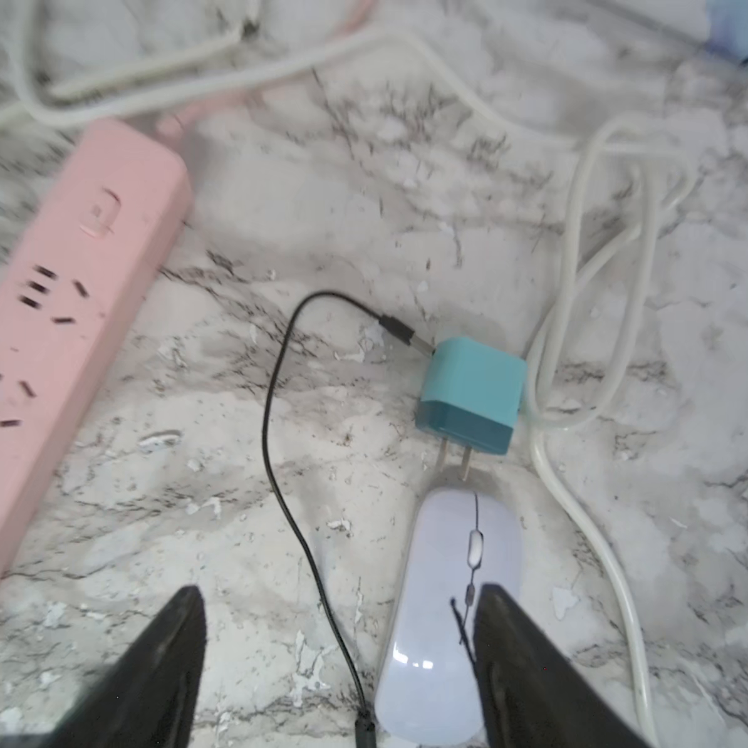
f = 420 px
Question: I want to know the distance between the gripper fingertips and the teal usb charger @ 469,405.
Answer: ~0.120 metres

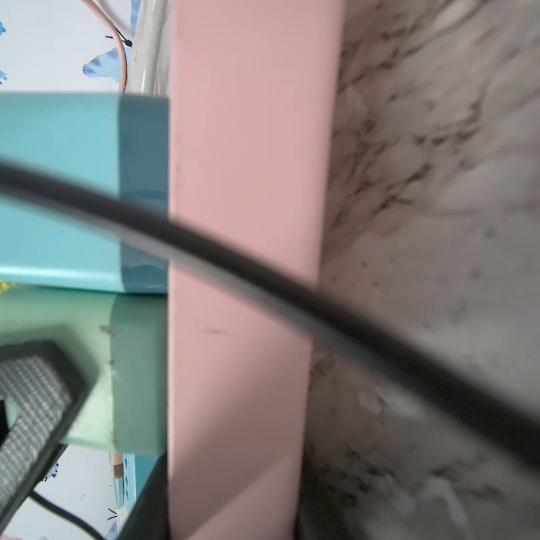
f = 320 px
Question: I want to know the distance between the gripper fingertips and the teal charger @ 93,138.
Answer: ~0.086 metres

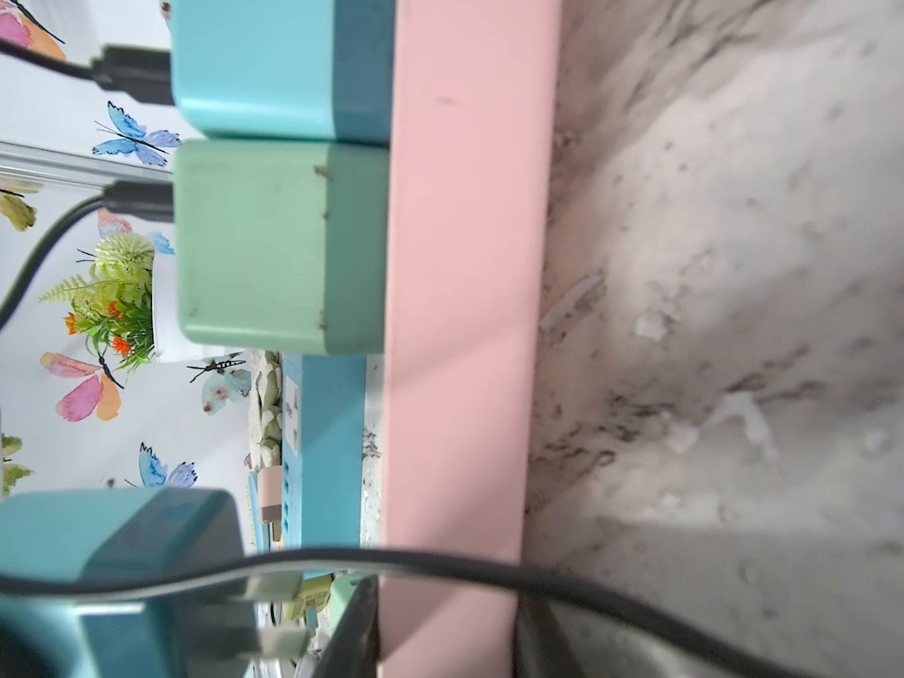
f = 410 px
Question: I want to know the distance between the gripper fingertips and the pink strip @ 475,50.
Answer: ~0.101 metres

